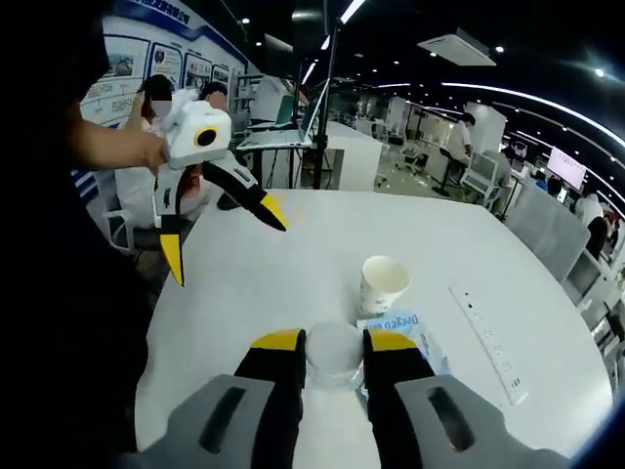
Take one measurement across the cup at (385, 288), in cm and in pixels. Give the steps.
True span ~ 8.5 cm
Opposite edges: (385, 256), (385, 312)
Span in the image = 312 - 256 = 56 px
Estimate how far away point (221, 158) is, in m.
0.224
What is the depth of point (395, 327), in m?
0.281
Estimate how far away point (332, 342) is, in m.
0.103
